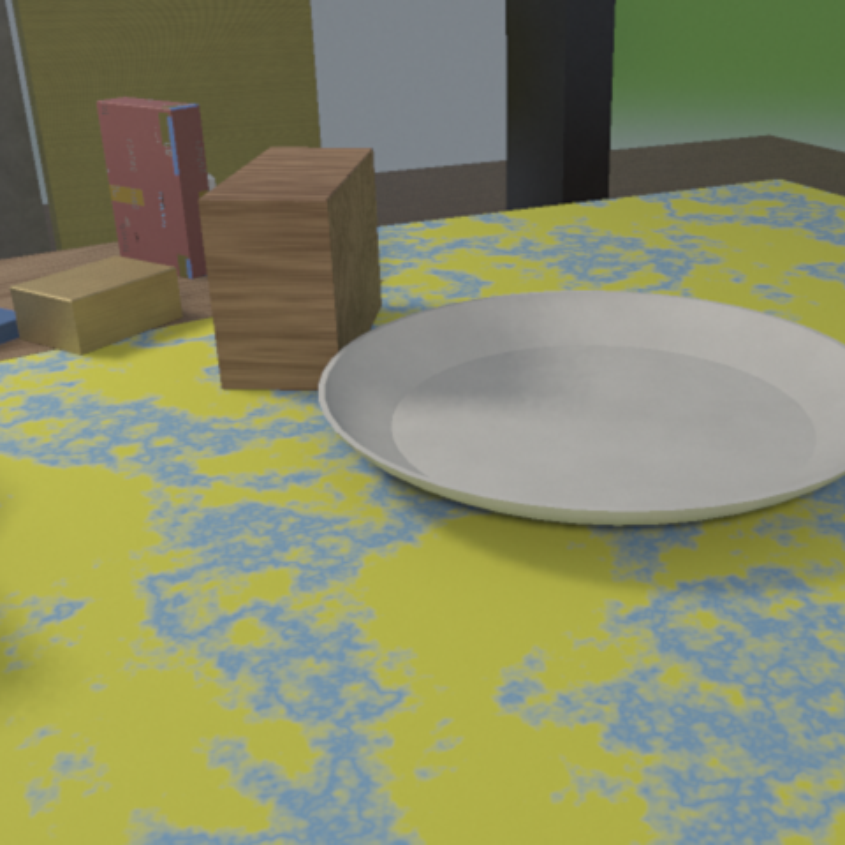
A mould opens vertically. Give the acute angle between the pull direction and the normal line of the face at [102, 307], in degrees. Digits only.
90
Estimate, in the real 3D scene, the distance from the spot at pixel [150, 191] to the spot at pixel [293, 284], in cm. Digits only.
26.1
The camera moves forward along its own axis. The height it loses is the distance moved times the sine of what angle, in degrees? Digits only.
24
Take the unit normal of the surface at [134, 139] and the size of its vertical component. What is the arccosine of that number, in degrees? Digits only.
90
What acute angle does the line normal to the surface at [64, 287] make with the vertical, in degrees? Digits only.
1
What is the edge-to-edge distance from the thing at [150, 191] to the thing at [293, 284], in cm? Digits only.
9.5
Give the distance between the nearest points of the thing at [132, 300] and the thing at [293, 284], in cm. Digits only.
5.8
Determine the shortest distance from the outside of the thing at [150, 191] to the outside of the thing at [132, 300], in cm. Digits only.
6.4
